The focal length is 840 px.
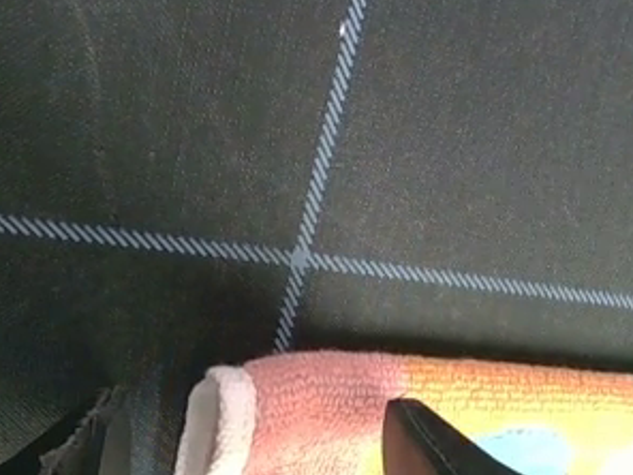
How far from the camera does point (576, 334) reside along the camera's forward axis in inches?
7.49

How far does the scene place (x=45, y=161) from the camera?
0.13m

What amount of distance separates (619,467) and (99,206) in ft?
0.43

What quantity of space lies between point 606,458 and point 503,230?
59 millimetres

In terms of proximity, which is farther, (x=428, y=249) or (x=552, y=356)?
(x=552, y=356)

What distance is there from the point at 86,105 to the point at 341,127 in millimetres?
46

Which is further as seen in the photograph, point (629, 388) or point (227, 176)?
point (629, 388)

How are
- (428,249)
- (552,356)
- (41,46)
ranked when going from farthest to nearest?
(552,356) > (428,249) > (41,46)

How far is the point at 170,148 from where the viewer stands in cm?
14.2

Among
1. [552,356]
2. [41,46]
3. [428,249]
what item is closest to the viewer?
[41,46]

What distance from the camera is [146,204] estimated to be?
0.14 m

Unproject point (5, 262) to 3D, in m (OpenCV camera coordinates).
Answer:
(-0.051, 0.004, 0.135)

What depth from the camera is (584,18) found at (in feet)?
0.56

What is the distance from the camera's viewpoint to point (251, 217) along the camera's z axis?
151mm

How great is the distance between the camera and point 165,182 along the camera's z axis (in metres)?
0.14

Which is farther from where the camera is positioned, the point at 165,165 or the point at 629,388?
the point at 629,388

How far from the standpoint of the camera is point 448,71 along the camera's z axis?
16.1 cm

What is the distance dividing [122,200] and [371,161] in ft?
0.15

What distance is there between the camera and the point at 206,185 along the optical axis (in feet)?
0.48

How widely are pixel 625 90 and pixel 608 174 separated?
0.057 ft

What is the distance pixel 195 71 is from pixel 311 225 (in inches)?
1.39

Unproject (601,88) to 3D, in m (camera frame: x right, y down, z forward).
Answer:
(0.058, -0.030, 0.177)

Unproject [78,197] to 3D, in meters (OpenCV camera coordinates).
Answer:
(-0.039, -0.006, 0.138)
